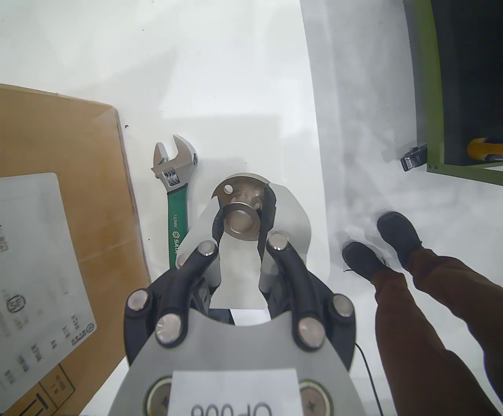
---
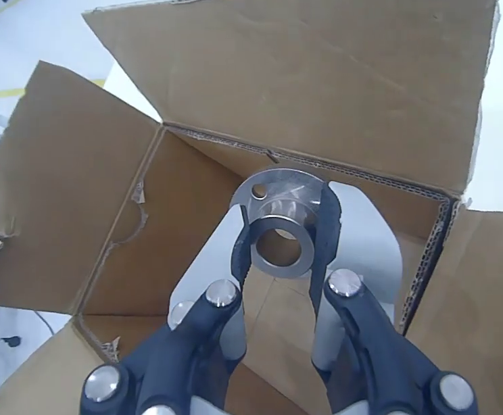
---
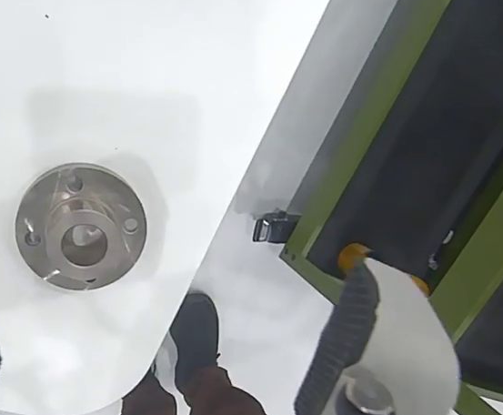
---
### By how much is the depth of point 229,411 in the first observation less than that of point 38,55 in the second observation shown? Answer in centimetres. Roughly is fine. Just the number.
293

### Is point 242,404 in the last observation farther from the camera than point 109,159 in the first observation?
yes

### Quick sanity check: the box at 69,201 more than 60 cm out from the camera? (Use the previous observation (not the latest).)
no

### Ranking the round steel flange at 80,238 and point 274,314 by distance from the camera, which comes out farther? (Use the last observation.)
point 274,314

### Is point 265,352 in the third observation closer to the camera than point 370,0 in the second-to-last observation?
no

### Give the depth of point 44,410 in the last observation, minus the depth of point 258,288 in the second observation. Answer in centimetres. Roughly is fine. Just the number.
-22

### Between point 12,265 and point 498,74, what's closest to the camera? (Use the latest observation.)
point 12,265

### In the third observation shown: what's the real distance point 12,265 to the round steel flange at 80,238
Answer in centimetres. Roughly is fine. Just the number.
4

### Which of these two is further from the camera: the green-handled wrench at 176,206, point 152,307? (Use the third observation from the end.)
green-handled wrench at 176,206

